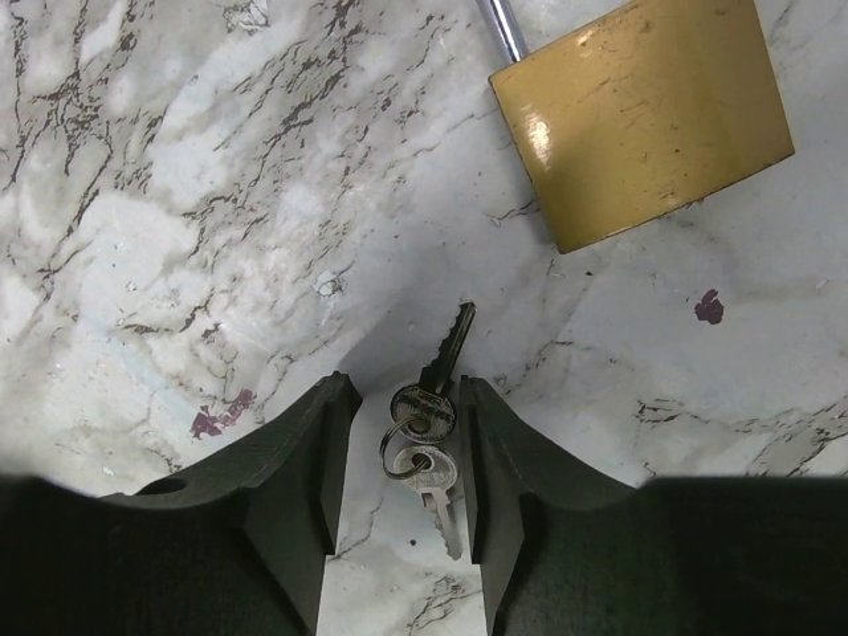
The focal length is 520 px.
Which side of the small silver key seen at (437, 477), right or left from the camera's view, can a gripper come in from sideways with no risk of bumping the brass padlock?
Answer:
left
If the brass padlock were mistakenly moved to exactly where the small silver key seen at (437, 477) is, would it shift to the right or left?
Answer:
left
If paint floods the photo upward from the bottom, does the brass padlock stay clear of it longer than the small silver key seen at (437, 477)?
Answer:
yes
